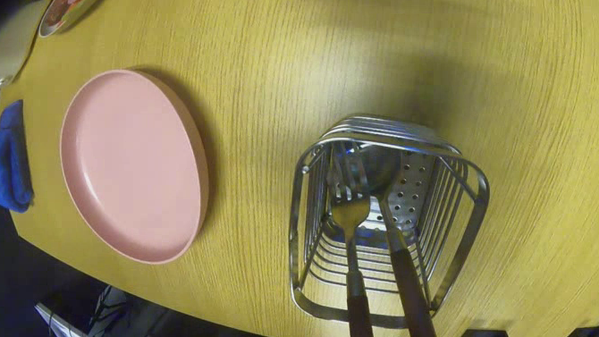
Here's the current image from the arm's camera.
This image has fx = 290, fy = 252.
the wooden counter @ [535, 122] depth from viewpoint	167 mm
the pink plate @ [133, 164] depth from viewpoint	268 mm
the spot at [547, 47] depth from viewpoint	148 mm
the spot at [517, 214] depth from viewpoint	186 mm
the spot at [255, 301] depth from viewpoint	283 mm
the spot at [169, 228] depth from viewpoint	273 mm
